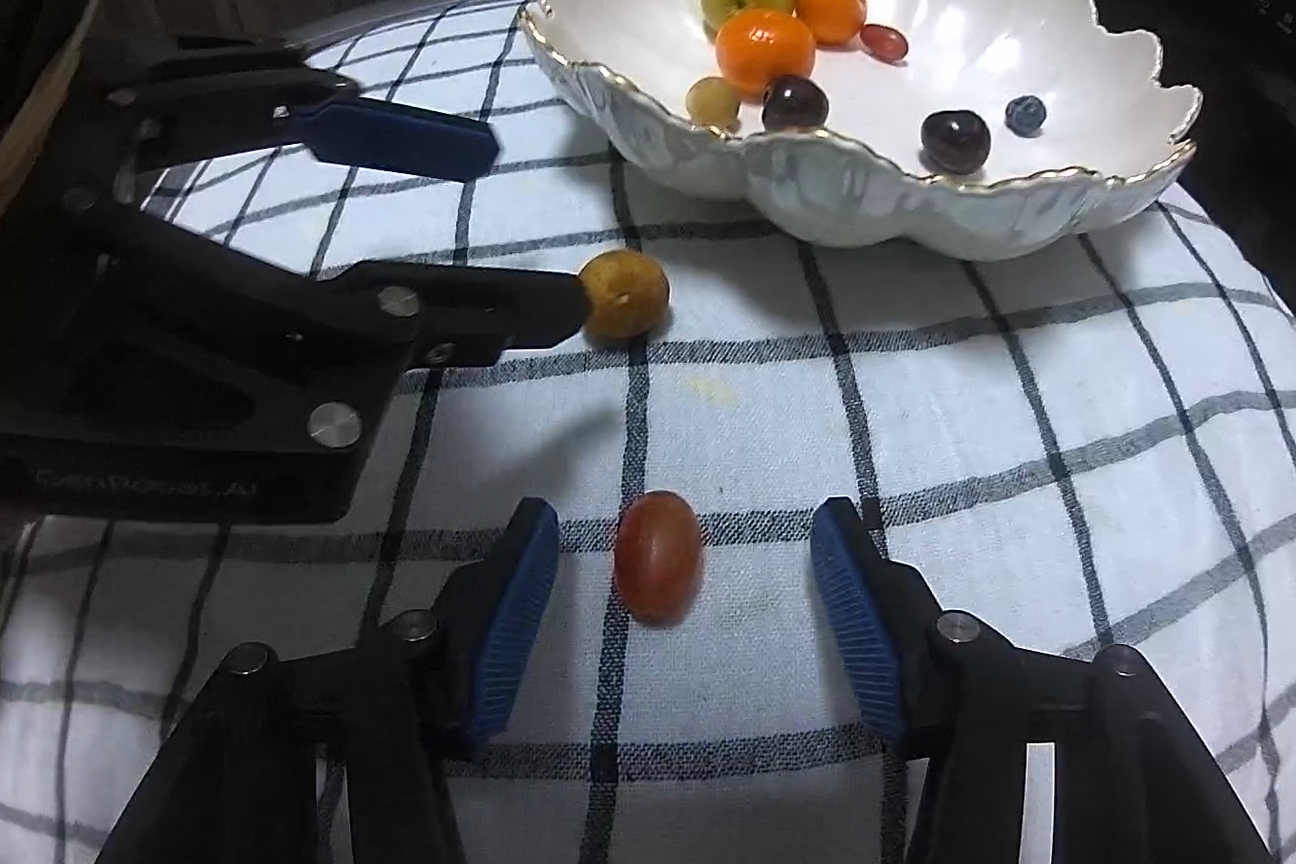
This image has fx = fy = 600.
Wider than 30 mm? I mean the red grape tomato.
No
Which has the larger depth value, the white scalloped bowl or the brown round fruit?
The brown round fruit
